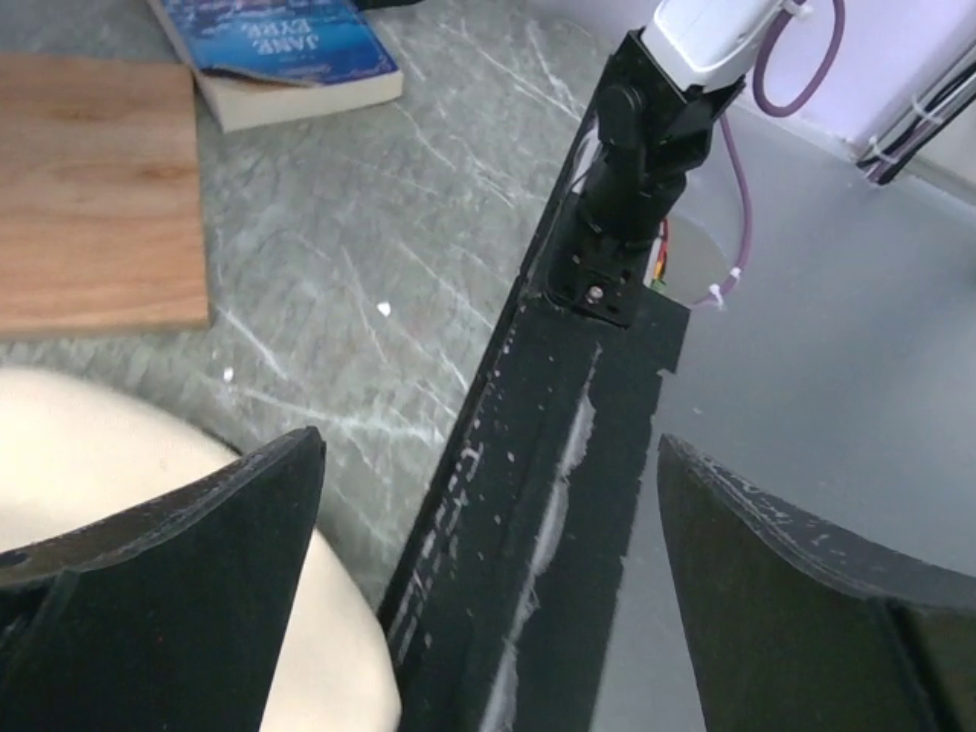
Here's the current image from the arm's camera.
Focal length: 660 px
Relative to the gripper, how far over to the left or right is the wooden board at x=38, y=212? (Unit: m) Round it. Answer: Left 0.28 meters
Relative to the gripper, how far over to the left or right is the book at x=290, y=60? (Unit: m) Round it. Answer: Left 0.16 meters
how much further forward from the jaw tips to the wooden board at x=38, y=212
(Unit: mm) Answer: 232 millimeters
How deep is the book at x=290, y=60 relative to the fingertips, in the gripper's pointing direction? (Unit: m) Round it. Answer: 0.40 meters
